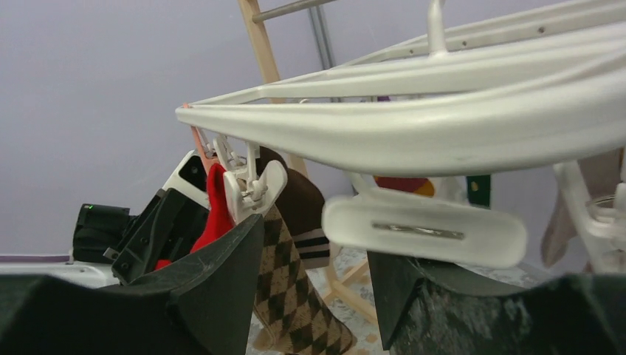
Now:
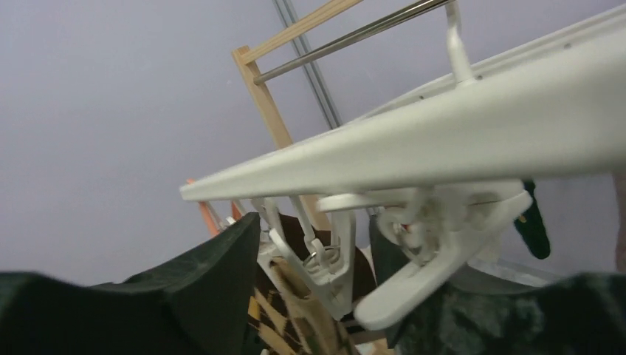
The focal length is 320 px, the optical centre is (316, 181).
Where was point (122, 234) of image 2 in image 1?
[107, 151]
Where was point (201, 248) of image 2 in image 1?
on the gripper
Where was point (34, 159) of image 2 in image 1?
[19, 61]
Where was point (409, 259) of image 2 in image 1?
on the gripper
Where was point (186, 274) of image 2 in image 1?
on the gripper
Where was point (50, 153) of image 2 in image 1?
[37, 57]
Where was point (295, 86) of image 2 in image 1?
[296, 30]
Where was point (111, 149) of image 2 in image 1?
[101, 64]
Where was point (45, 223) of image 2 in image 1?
[30, 128]
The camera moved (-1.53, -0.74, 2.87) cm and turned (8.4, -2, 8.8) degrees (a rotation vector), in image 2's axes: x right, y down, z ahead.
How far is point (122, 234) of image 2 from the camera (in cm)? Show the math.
In image 1: (107, 151)
Lens distortion: small
Without the rotation = (107, 151) rotated by (-8.4, 2, -8.8) degrees = (123, 229)
Parallax in y = 229 - 234 = -5 px, too small to triangulate
Estimated depth ≈ 65.9 cm
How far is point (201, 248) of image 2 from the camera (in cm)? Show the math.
In image 1: it moves with the camera, so can't triangulate
Estimated depth ≈ 9.9 cm
